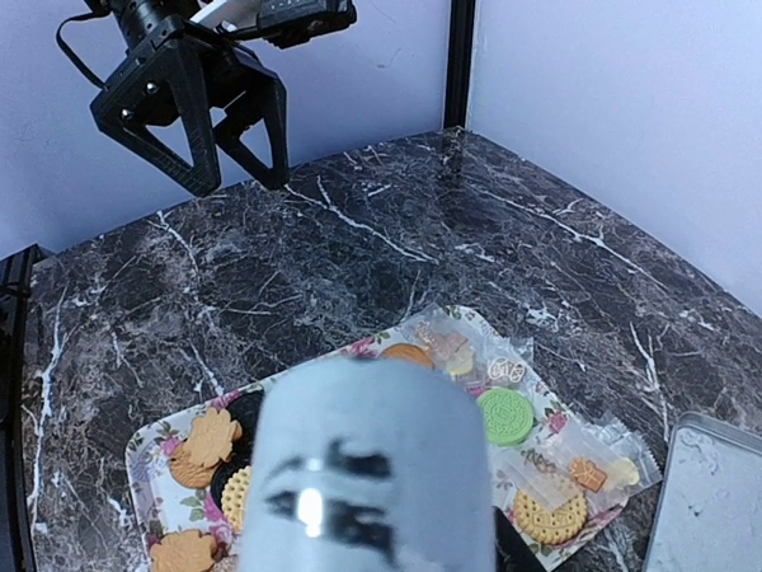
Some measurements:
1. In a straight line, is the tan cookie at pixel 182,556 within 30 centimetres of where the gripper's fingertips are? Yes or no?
Yes
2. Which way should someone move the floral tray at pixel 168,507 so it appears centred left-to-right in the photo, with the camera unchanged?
right
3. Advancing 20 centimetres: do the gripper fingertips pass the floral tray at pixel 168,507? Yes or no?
Yes
